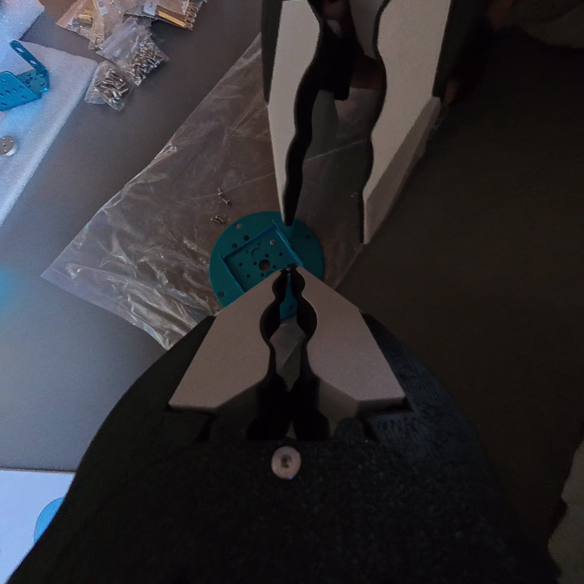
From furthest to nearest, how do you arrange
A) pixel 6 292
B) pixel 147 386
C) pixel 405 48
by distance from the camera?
1. pixel 6 292
2. pixel 405 48
3. pixel 147 386

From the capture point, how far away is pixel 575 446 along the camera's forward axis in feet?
0.430

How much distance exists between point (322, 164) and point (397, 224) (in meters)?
0.071

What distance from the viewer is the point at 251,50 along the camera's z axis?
212 millimetres

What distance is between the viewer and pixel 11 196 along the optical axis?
21.4 centimetres

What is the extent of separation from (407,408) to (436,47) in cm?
12.6

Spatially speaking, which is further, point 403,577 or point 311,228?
point 311,228

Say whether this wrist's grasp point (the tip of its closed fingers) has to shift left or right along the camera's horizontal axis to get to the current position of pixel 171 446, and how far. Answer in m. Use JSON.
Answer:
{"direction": "left", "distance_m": 0.027}

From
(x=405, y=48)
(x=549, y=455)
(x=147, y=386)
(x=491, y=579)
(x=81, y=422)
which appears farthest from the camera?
(x=81, y=422)

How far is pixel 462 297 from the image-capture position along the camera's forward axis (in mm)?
153

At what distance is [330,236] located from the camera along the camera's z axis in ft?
0.565

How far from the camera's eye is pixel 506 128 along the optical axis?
16.9 cm

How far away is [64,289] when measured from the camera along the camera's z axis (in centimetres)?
17.6

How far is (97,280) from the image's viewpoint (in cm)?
17.5

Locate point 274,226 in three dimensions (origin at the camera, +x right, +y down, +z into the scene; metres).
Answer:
(-0.012, -0.046, 0.171)

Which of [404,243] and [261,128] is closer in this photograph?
[404,243]

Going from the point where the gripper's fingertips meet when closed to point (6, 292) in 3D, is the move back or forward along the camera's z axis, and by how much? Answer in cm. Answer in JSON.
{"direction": "forward", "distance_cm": 4.6}

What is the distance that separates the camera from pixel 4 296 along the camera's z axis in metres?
0.198

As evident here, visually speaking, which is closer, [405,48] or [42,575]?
[42,575]

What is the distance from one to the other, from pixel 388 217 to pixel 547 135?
11.8 centimetres

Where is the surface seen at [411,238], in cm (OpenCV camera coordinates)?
(8.0, -3.6, 16.4)

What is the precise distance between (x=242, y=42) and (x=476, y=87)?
195 millimetres

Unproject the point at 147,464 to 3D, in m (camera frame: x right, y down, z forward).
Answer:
(-0.031, 0.037, 0.053)

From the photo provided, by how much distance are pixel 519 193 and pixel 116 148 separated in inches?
12.24

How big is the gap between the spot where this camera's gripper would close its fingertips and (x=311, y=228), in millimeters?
41

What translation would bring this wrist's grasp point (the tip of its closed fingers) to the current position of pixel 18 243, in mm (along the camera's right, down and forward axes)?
(-230, -27, 54)
